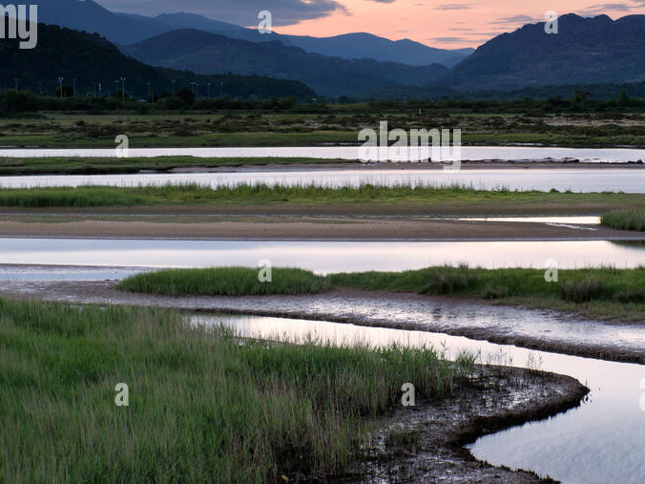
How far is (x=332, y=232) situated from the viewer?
43.2m

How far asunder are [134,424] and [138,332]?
671 cm

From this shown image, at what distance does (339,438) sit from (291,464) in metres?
0.85

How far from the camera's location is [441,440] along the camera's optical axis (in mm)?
14742

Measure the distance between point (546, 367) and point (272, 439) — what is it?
26.0 feet

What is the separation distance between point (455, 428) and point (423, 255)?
21.5 metres

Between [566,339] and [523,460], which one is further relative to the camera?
[566,339]

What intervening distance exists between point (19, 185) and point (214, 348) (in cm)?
5035

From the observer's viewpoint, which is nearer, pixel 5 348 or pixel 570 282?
pixel 5 348

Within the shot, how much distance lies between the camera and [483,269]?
29225 mm

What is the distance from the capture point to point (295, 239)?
138ft

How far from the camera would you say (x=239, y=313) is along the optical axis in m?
26.0

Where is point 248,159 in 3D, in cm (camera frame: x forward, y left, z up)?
(8016, 646, 727)

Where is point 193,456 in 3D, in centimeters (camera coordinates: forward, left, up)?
(1226, 168, -282)

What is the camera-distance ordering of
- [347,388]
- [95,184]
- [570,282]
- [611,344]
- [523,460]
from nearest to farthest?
[523,460] < [347,388] < [611,344] < [570,282] < [95,184]

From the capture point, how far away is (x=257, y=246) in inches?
1601

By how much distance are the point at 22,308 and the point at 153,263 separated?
1433 cm

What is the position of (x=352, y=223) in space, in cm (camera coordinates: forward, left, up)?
(4555, -154, 92)

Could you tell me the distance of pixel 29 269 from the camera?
3391cm

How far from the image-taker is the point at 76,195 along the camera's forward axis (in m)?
53.4

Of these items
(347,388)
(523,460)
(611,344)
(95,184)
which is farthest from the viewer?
(95,184)

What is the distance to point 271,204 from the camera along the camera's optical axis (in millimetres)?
51857
